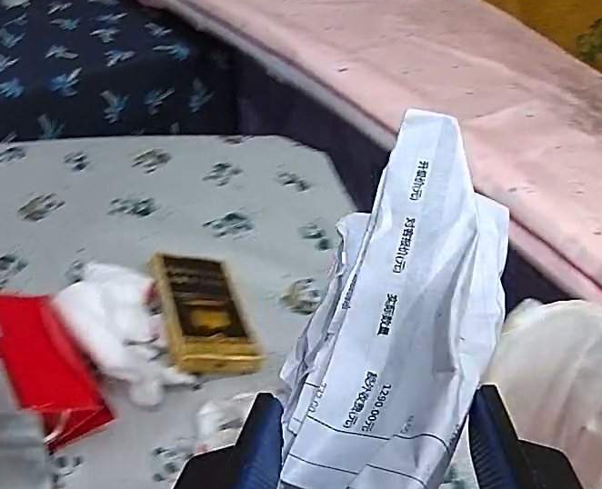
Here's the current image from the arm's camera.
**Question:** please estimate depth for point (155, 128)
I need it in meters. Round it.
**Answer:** Along the camera's viewing axis, point (155, 128) is 0.84 m out.

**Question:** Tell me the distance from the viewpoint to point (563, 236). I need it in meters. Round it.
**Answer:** Point (563, 236) appears at a camera distance of 0.48 m.

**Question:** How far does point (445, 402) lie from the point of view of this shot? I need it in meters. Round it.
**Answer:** Measured from the camera, point (445, 402) is 0.12 m away.

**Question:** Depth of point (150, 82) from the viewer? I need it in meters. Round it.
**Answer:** Point (150, 82) is at a depth of 0.78 m.

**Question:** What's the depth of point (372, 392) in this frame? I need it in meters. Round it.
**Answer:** By my estimate, point (372, 392) is 0.13 m from the camera.

